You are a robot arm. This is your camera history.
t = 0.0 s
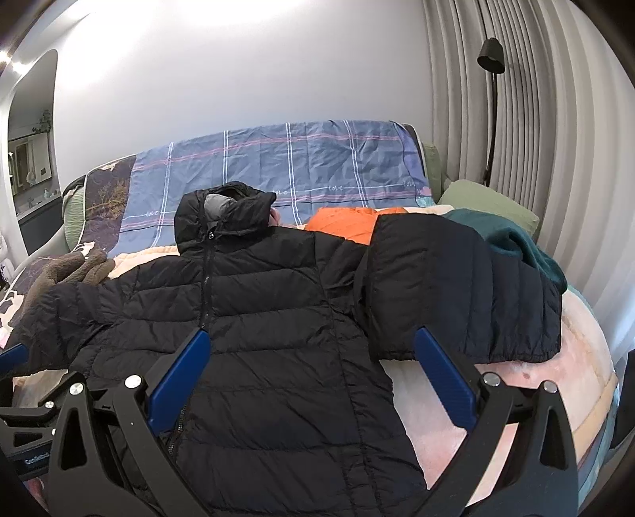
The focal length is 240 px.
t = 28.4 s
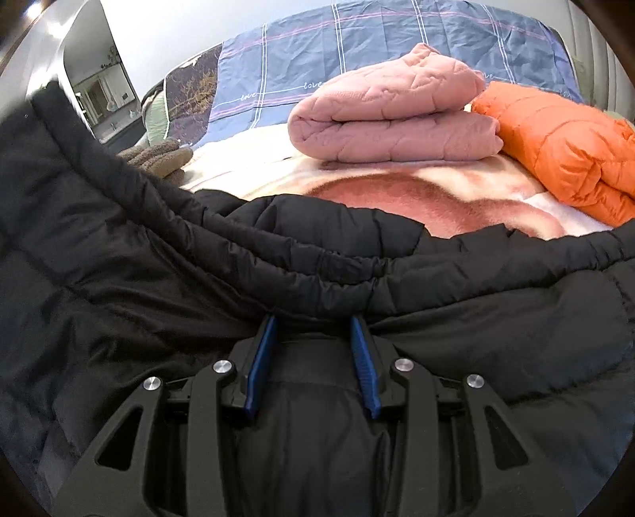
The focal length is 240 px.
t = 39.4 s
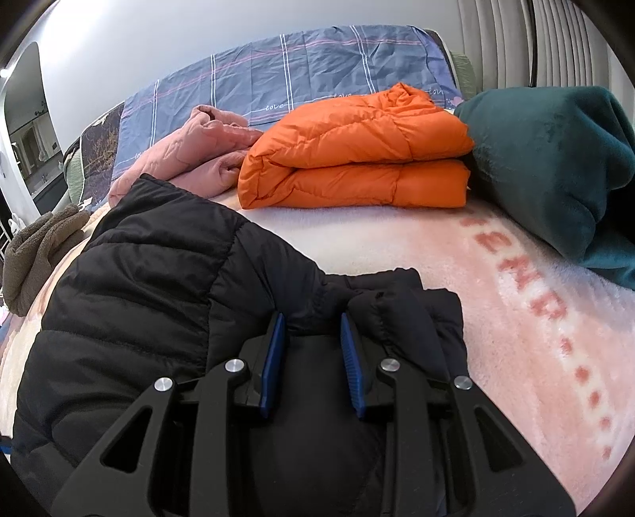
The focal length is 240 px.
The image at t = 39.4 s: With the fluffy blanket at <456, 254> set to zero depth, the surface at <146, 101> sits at 611 mm.
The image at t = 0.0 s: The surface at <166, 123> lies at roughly 1032 mm from the camera.
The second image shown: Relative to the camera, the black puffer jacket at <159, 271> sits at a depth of 105 mm.
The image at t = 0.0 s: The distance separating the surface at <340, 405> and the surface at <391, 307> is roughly 113 mm.
